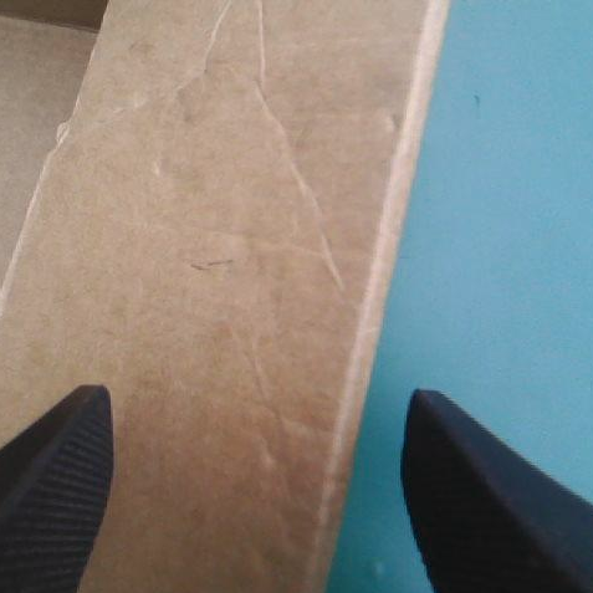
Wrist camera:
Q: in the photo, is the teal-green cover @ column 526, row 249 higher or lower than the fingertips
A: Higher
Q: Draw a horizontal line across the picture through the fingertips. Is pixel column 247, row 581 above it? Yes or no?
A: No
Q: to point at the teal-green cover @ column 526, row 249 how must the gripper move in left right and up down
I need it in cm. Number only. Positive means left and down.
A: -9.7, -0.2
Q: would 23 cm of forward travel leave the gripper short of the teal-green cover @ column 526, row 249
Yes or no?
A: No
